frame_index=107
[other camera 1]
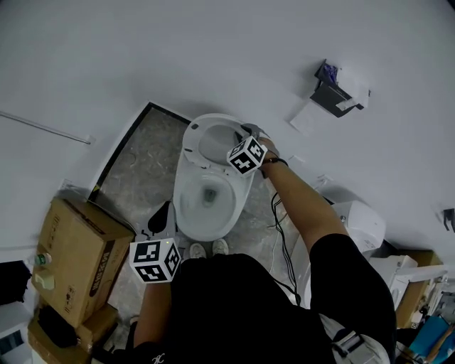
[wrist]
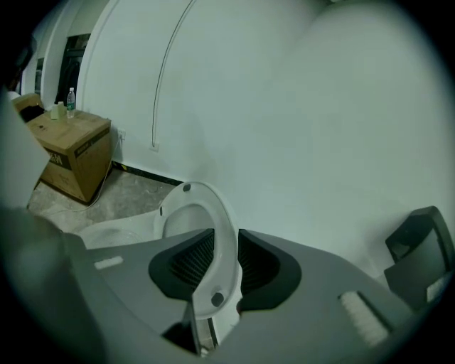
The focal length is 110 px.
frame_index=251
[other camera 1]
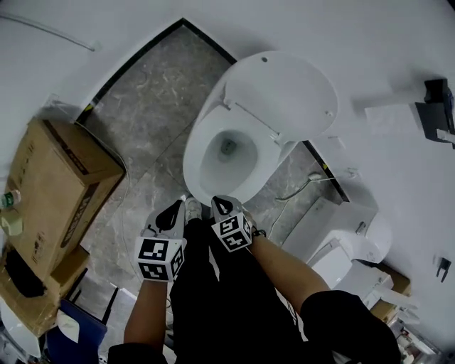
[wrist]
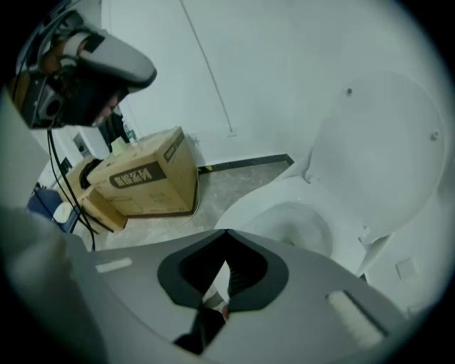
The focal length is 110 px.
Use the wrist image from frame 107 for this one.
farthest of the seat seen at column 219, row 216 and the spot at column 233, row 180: spot at column 233, row 180
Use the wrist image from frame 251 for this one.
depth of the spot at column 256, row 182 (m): 0.958
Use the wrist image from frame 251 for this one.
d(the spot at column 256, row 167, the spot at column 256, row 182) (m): 0.216
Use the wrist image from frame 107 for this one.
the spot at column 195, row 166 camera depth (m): 1.058
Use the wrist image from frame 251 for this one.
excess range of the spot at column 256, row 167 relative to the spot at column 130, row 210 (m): 0.398
